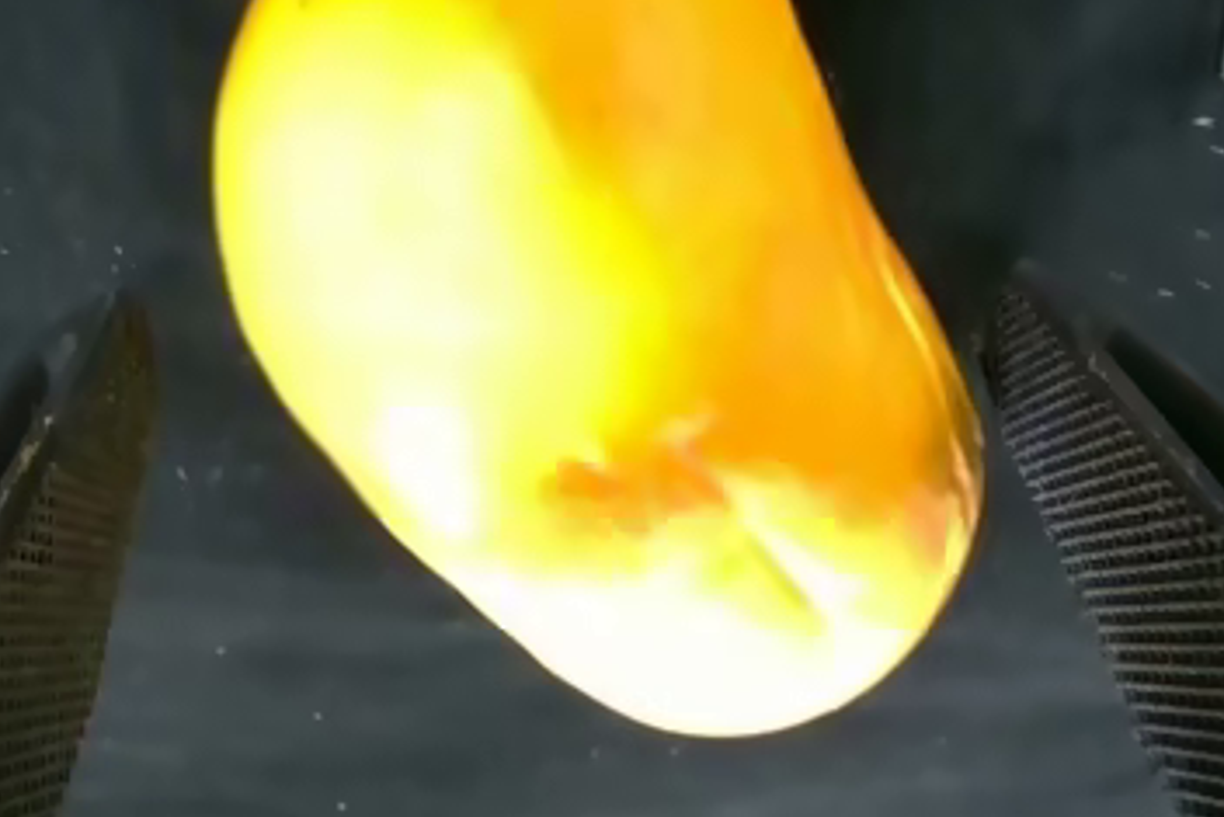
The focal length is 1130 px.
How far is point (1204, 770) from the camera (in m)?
0.09
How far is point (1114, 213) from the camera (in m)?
0.14
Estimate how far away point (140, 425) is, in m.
0.12
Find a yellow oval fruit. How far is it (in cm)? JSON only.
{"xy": [589, 318], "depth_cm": 8.1}
